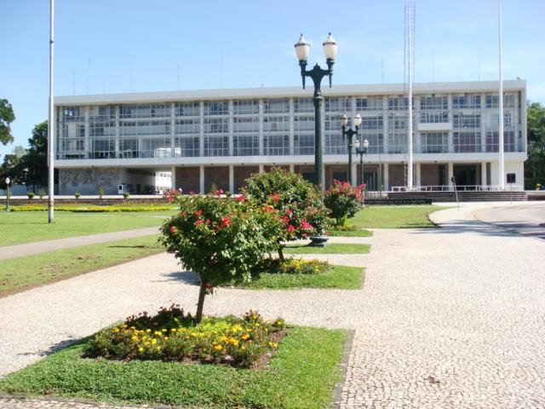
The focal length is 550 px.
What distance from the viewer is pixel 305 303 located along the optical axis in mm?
8609

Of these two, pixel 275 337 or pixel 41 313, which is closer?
pixel 275 337

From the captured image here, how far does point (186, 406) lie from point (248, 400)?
1.62 feet

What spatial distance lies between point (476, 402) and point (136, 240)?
15883mm

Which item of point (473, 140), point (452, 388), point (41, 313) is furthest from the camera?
point (473, 140)

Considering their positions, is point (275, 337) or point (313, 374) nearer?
point (313, 374)

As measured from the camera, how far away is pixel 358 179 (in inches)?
3120

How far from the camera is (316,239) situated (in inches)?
641

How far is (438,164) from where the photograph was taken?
78250 millimetres

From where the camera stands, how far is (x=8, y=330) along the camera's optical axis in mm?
6883

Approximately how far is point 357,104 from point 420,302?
231 ft

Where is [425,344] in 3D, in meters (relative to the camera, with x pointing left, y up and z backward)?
(-1.73, -1.59, -6.20)

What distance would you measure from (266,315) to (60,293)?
12.8ft

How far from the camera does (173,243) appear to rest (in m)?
6.05

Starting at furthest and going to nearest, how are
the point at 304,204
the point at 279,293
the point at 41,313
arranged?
the point at 304,204 → the point at 279,293 → the point at 41,313

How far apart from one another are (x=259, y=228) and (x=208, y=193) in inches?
29.4

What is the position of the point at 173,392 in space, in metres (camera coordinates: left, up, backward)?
(0.83, -1.57, -4.56)

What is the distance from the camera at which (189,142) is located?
3132 inches

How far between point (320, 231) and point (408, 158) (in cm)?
5906

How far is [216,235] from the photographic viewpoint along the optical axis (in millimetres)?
5809

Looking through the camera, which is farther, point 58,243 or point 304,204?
point 58,243

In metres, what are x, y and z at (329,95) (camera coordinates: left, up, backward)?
(-7.93, 15.33, -76.56)

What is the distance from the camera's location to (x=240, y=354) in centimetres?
511
